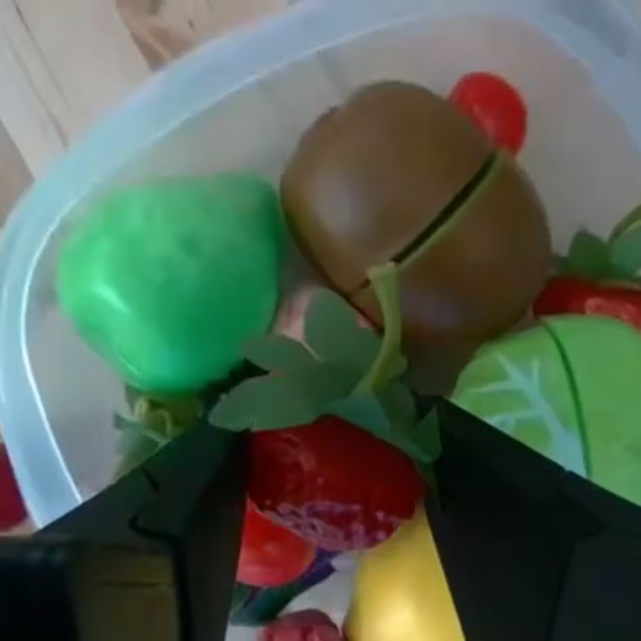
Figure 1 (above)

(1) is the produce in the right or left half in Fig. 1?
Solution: left
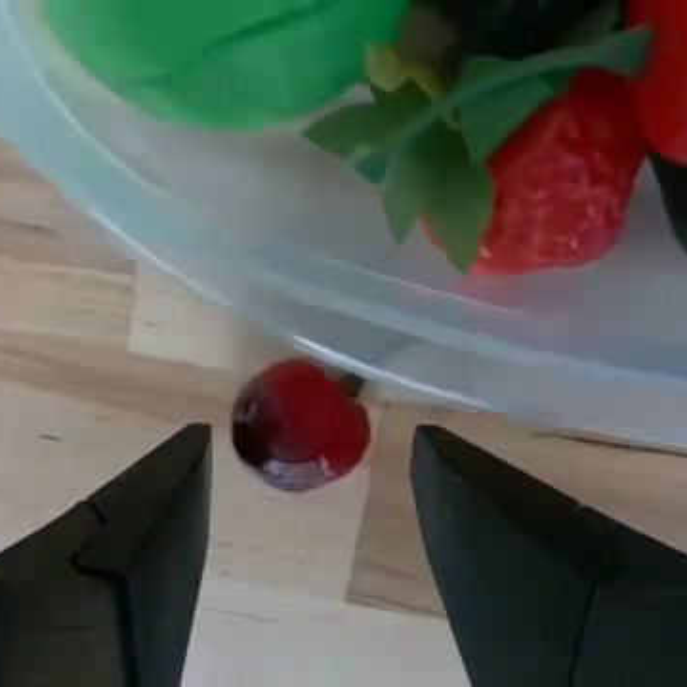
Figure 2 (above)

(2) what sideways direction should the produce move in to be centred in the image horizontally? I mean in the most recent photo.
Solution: right
